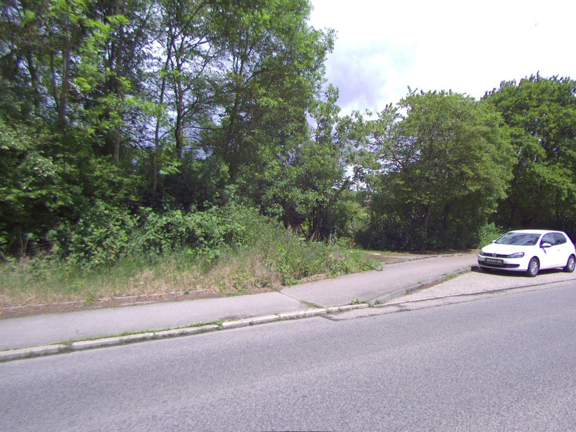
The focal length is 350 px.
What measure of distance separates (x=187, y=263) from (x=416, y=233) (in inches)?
826

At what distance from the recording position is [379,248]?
79.6 ft

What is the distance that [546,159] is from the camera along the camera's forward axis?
2986cm

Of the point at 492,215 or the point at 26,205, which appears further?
the point at 492,215

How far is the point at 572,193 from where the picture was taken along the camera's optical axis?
28609 mm

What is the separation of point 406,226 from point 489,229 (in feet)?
33.6

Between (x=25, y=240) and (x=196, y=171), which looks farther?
(x=196, y=171)

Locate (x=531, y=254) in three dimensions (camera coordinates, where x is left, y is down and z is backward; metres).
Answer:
(-8.22, 1.25, -11.70)

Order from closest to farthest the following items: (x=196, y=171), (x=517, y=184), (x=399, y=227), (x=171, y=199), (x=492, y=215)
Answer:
(x=171, y=199), (x=196, y=171), (x=399, y=227), (x=517, y=184), (x=492, y=215)

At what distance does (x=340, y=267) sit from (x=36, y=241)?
25.1ft

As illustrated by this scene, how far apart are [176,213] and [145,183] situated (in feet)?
6.69

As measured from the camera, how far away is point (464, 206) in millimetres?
29837

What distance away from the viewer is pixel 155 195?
991cm

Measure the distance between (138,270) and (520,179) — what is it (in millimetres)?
31871

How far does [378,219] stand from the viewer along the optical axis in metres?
26.2

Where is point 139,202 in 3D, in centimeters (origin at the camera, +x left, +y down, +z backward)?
(405, -36, -987)

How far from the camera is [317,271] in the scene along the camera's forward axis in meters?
9.88

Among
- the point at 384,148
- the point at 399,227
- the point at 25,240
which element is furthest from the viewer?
the point at 399,227

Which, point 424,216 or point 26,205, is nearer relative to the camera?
point 26,205

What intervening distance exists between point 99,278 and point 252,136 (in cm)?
787

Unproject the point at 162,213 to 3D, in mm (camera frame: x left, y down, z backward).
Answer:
(3172, -63, -9111)

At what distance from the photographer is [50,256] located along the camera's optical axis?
26.0 ft

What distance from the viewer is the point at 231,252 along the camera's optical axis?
9.07 m
